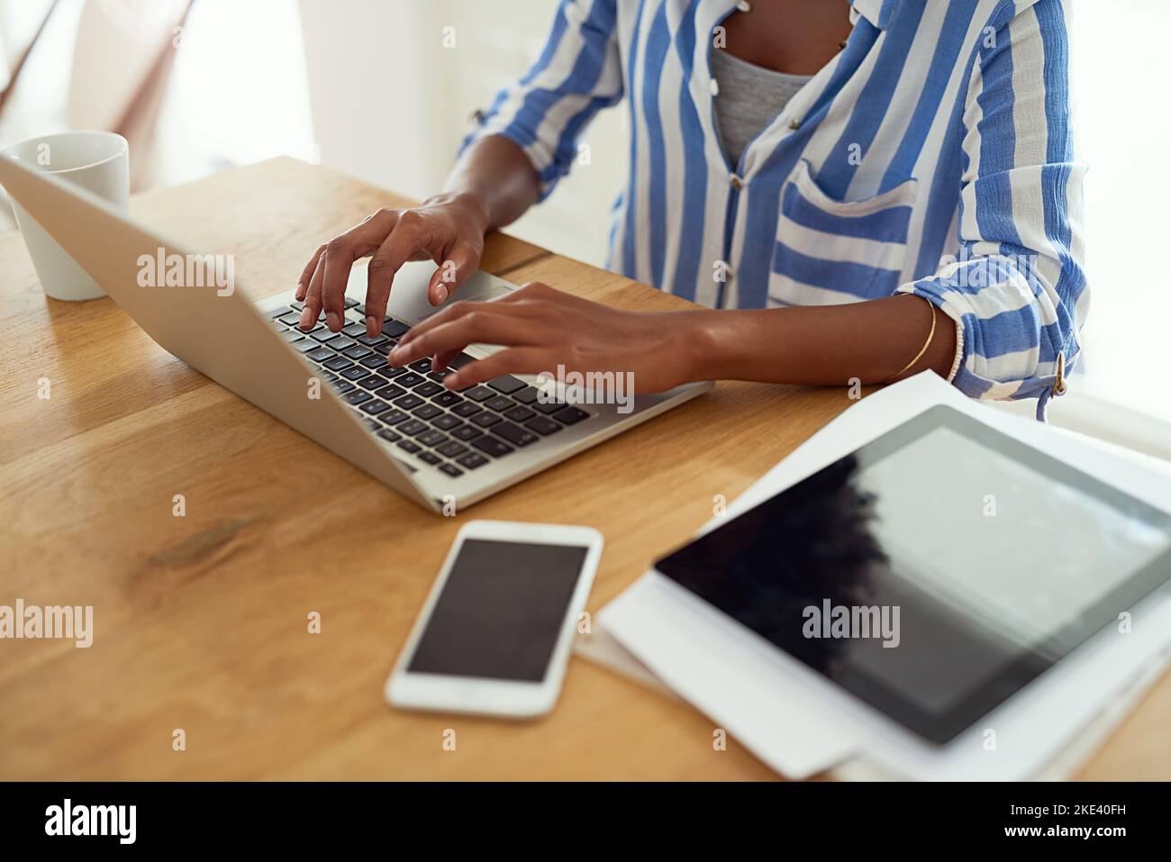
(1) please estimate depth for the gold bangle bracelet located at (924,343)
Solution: 107.5 cm
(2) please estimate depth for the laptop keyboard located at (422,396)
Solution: 104.1 cm
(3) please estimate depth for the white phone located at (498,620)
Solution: 86.0 cm
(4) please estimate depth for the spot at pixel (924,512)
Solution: 90.1 cm
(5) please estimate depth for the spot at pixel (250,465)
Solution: 100.4 cm
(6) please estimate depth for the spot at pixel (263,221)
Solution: 135.2 cm
